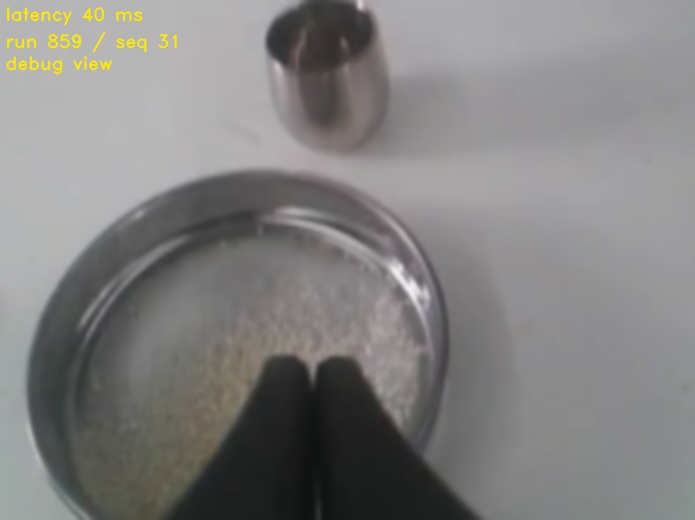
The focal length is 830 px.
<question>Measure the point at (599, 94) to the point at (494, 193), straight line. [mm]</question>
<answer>105 mm</answer>
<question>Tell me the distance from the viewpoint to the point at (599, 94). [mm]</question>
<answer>539 mm</answer>
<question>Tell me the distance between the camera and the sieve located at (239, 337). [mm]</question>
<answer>462 mm</answer>
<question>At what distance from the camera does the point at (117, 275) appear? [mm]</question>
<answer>470 mm</answer>
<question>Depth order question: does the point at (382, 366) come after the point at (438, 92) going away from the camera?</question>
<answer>no</answer>
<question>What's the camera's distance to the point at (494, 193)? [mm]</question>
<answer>503 mm</answer>
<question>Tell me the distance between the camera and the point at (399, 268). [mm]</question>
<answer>473 mm</answer>
